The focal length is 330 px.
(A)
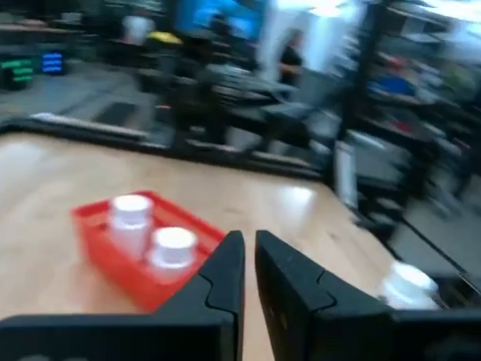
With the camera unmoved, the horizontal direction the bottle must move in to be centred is right.
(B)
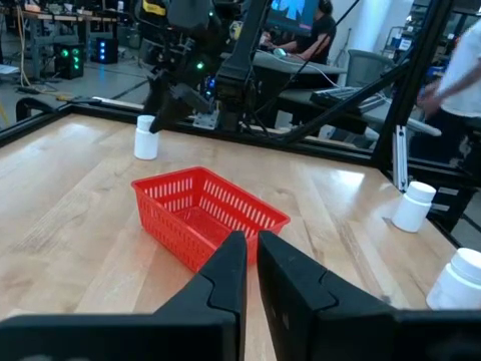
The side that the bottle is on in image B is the right.
